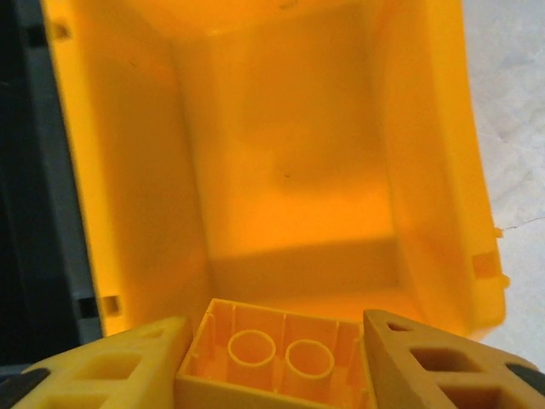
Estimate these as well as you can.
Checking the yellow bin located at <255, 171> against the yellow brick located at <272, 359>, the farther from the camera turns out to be the yellow bin.
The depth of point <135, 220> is 4.7in.
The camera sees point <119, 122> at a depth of 4.6in.
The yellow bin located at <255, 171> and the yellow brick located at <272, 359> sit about 4.2in from each other.
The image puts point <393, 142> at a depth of 5.7in.
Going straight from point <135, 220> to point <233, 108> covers 3.2in.
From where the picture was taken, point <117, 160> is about 4.4in away.
